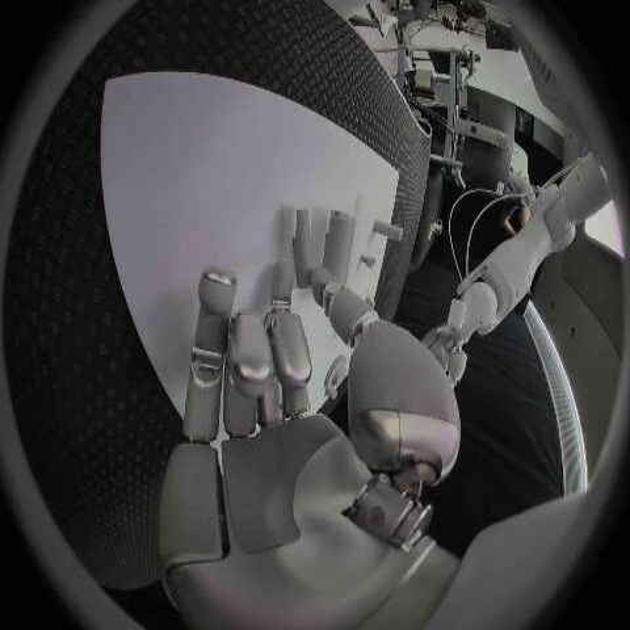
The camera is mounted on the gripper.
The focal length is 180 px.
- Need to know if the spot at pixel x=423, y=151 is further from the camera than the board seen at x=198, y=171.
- Yes.
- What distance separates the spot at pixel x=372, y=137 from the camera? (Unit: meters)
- About 0.178 m.
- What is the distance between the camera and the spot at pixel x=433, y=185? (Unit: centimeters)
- About 91.1 cm.
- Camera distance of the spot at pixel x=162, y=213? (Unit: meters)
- About 0.066 m.
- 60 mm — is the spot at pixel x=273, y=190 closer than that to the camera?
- No.
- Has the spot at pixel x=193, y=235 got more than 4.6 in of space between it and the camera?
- No.
